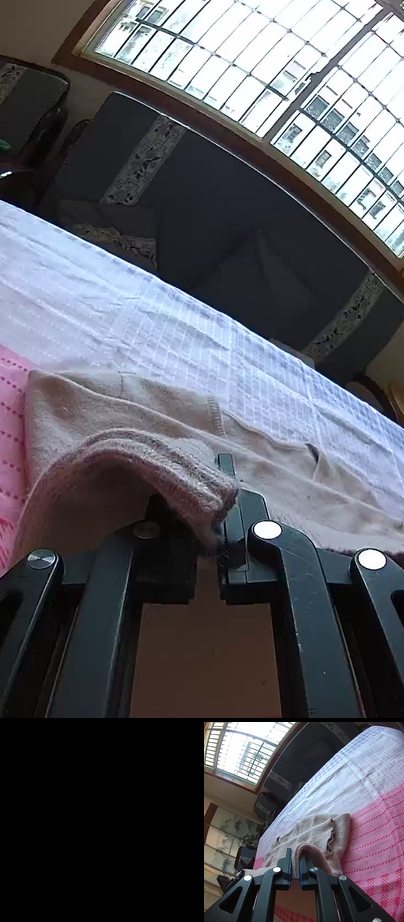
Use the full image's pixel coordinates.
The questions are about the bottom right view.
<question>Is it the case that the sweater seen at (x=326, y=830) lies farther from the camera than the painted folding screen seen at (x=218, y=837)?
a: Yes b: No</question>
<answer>b</answer>
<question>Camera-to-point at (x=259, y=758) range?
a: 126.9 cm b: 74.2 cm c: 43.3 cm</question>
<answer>a</answer>
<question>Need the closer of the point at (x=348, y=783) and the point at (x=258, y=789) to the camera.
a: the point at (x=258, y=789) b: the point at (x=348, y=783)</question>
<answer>b</answer>
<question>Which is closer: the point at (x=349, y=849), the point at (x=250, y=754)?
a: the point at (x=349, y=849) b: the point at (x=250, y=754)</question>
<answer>a</answer>
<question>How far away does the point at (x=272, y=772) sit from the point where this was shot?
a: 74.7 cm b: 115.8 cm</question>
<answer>b</answer>
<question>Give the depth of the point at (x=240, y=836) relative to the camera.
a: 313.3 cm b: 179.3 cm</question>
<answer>b</answer>
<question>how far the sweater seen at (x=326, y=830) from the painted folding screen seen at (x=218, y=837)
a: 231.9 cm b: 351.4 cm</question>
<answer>a</answer>
